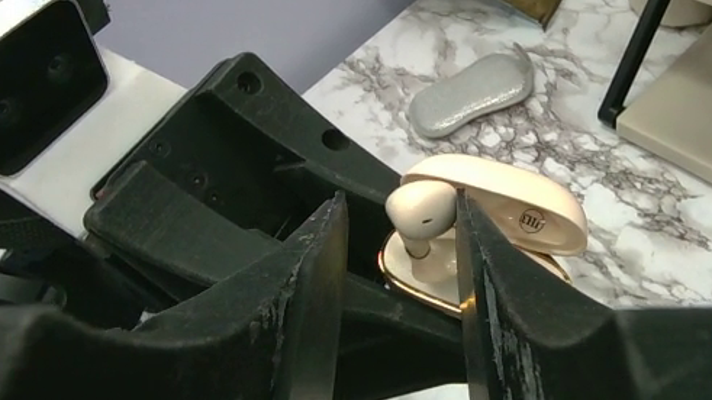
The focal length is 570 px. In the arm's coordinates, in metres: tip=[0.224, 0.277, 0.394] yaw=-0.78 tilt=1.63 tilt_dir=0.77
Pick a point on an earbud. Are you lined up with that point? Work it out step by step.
Earbud: at (418, 207)
Where the gripper would land, going straight down: (403, 219)
Gap right in the image ≈ 0.005 m
Gap up in the image ≈ -0.001 m
Image right, in the arm's axes = (cos(yaw), sin(yaw)) = (cos(-0.78), sin(-0.78)) = (0.711, -0.703)
Image up, in the arm's axes = (-sin(yaw), cos(yaw)) = (0.703, 0.711)
Move = gap right × image right + gap up × image up = 0.005 × (0.711, -0.703) + (-0.001) × (0.703, 0.711) = (0.003, -0.004) m
Target = tip + move = (0.224, 0.277) + (0.003, -0.004) = (0.227, 0.273) m
Length of the move = √(0.003² + (-0.004)²) = 0.005 m
Lined up (within 0.02 m)? 0.005 < 0.02, so yes
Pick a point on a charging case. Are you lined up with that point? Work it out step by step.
Charging case: at (541, 216)
Where the gripper would land, going straight down: (403, 219)
Gap right in the image ≈ 0.035 m
Gap up in the image ≈ -0.004 m
Image right, in the arm's axes = (cos(yaw), sin(yaw)) = (cos(-0.78), sin(-0.78)) = (0.711, -0.703)
Image up, in the arm's axes = (-sin(yaw), cos(yaw)) = (0.703, 0.711)
Move = gap right × image right + gap up × image up = 0.035 × (0.711, -0.703) + (-0.004) × (0.703, 0.711) = (0.022, -0.027) m
Target = tip + move = (0.224, 0.277) + (0.022, -0.027) = (0.246, 0.250) m
Length of the move = √(0.022² + (-0.027)²) = 0.035 m
Lined up (within 0.02 m)? 0.035 ≥ 0.02, so no
